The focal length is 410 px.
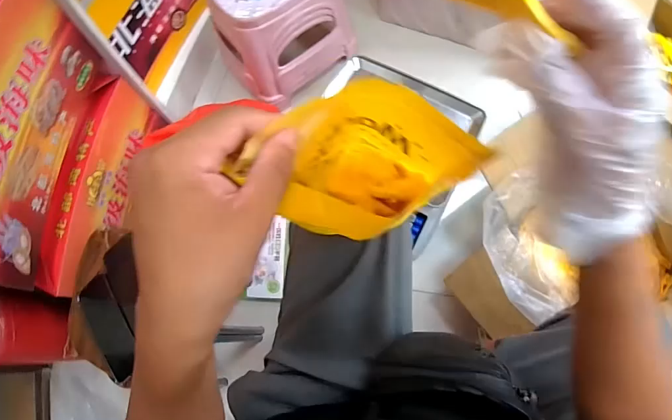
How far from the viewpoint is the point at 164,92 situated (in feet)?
2.875

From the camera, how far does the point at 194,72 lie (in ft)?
3.174

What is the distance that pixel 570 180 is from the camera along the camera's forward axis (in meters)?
0.168

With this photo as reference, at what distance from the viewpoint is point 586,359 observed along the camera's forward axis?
0.231 metres

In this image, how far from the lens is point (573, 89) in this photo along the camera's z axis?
146 mm

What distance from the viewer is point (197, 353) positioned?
0.640 ft
